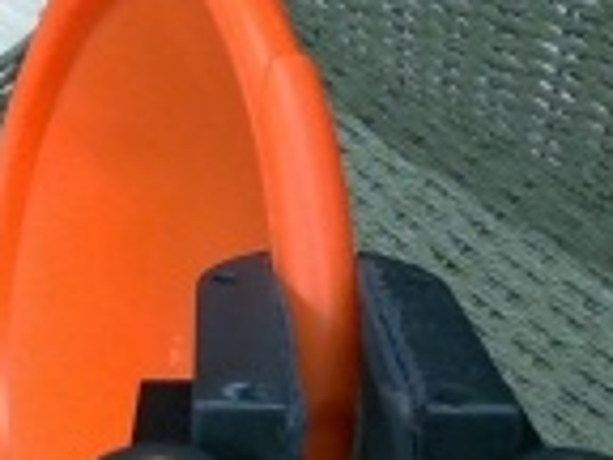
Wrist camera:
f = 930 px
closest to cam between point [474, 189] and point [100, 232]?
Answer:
Point [100, 232], by the look of it.
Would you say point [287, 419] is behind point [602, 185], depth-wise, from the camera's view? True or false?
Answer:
false
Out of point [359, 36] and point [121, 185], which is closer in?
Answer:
That's point [121, 185].
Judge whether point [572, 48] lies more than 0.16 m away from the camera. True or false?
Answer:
true
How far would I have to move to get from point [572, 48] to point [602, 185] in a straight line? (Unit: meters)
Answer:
Best guess: 0.067 m.
